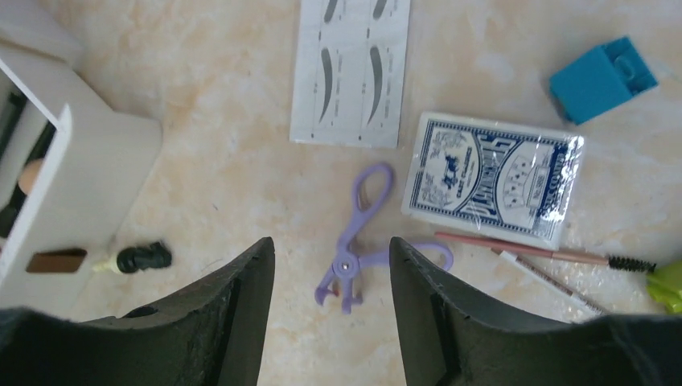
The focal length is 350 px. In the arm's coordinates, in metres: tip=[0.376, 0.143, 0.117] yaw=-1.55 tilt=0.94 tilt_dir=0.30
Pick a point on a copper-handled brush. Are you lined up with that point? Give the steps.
Copper-handled brush: at (621, 263)
Going straight down, the gripper lands at: (385, 228)
Error right in the image: about 0.136 m
Error up in the image: about -0.017 m
Image right, in the arm's axes = (cos(yaw), sin(yaw)) = (cos(-1.55), sin(-1.55)) = (0.021, -1.000)
Image up, in the arm's axes = (-sin(yaw), cos(yaw)) = (1.000, 0.021)
Move = error right * image right + error up * image up = 0.136 * (0.021, -1.000) + (-0.017) * (1.000, 0.021) = (-0.014, -0.136) m
Target = tip + move = (0.376, 0.143) + (-0.014, -0.136) = (0.362, 0.007) m
Distance to move = sqrt((-0.014)^2 + (-0.136)^2) = 0.137 m
Lined up (within 0.02 m)? 0.137 >= 0.02, so no
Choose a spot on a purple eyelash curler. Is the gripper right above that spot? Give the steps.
Purple eyelash curler: at (349, 263)
Going straight down, the gripper lands at: (385, 228)
Error right in the image: about -0.019 m
Error up in the image: about -0.024 m
Image right, in the arm's axes = (cos(yaw), sin(yaw)) = (cos(-1.55), sin(-1.55)) = (0.021, -1.000)
Image up, in the arm's axes = (-sin(yaw), cos(yaw)) = (1.000, 0.021)
Move = error right * image right + error up * image up = -0.019 * (0.021, -1.000) + (-0.024) * (1.000, 0.021) = (-0.024, 0.018) m
Target = tip + move = (0.376, 0.143) + (-0.024, 0.018) = (0.352, 0.161) m
Distance to move = sqrt((-0.024)^2 + 0.018^2) = 0.030 m
Lined up (within 0.02 m)? 0.030 >= 0.02, so no
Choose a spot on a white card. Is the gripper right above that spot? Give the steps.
White card: at (354, 30)
Going straight down, the gripper lands at: (385, 228)
Error right in the image: about -0.019 m
Error up in the image: about 0.137 m
Image right, in the arm's axes = (cos(yaw), sin(yaw)) = (cos(-1.55), sin(-1.55)) = (0.021, -1.000)
Image up, in the arm's axes = (-sin(yaw), cos(yaw)) = (1.000, 0.021)
Move = error right * image right + error up * image up = -0.019 * (0.021, -1.000) + 0.137 * (1.000, 0.021) = (0.137, 0.022) m
Target = tip + move = (0.376, 0.143) + (0.137, 0.022) = (0.513, 0.165) m
Distance to move = sqrt(0.137^2 + 0.022^2) = 0.139 m
Lined up (within 0.02 m)? 0.139 >= 0.02, so no
